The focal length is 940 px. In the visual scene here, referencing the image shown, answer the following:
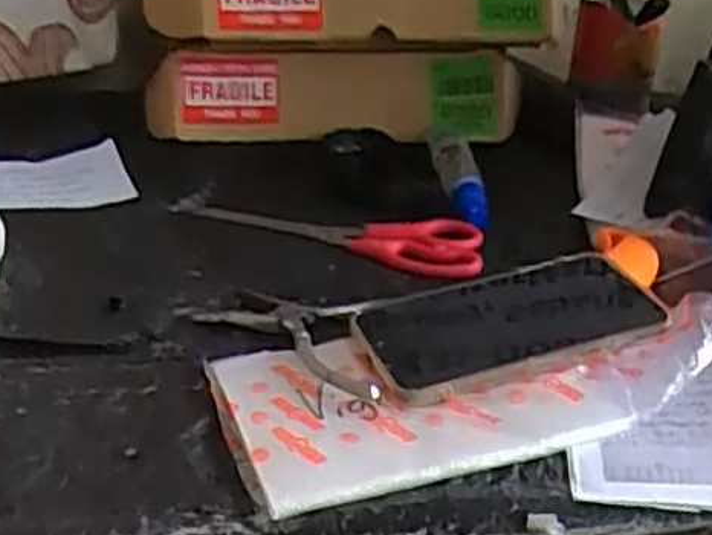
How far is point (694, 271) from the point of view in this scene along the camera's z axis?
0.58 m

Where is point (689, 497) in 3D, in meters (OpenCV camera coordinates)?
(0.144, 0.099, 0.397)

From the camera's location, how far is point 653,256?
58.7 cm

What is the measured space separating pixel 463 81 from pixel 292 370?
371mm

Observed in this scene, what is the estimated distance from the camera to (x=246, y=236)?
0.62 m

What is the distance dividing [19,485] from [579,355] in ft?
0.90

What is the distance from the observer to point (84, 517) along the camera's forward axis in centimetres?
38.4

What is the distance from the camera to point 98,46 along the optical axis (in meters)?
0.75

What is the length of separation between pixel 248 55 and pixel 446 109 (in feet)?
0.54

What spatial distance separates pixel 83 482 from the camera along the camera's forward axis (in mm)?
404

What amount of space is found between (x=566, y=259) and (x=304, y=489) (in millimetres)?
228

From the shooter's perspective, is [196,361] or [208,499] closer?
[208,499]

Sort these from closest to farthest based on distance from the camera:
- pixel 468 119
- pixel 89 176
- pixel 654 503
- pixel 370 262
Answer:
1. pixel 654 503
2. pixel 370 262
3. pixel 89 176
4. pixel 468 119

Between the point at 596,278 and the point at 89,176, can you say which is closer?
the point at 596,278

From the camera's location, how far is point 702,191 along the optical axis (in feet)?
1.99

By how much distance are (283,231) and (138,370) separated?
0.571ft

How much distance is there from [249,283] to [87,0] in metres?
0.32

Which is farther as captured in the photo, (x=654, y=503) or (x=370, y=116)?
(x=370, y=116)

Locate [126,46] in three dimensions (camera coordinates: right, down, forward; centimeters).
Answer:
(-18.9, -17.9, 79.3)

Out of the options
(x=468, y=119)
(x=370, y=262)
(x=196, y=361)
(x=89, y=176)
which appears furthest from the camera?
(x=468, y=119)

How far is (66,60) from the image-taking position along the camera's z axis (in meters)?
0.75

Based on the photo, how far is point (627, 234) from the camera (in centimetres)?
60.1

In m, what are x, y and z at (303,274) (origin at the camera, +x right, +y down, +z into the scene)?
(-0.032, 0.005, 0.570)
